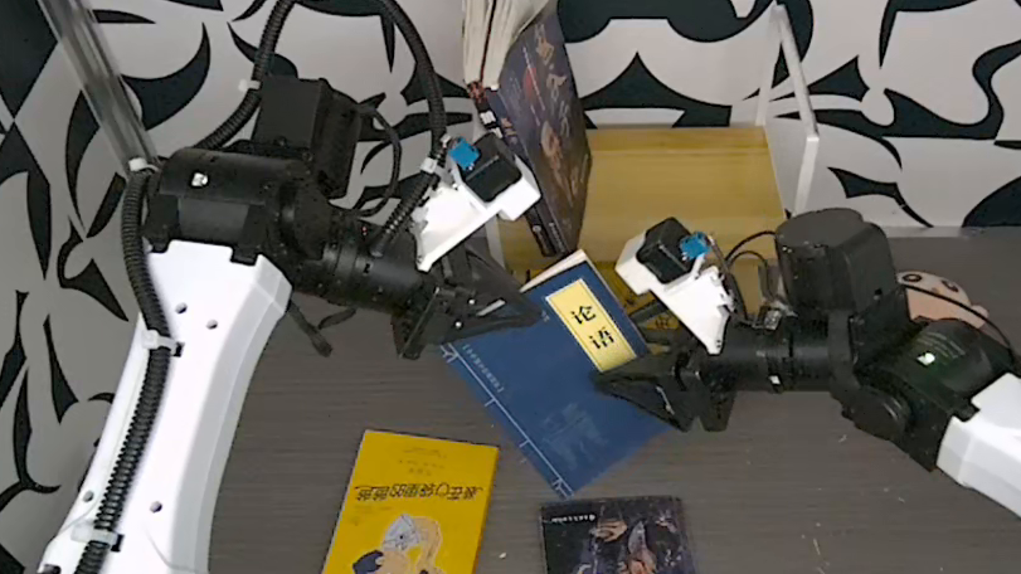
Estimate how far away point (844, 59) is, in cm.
110.5
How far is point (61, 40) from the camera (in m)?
1.03
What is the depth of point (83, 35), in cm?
102.8
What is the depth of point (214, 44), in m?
1.08
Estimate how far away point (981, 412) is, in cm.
53.6
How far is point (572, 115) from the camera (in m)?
0.95
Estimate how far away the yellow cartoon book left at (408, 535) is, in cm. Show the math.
Actual size ≈ 14.9 cm
Opposite edges: (334, 523), (481, 547)
Apparent size = √((481 − 334)² + (547 − 523)²) = 149 px
Focal length ≈ 950 px
Distance from the camera = focal length × actual size / apparent size = 950 × 14.9 / 149 = 95.0 cm
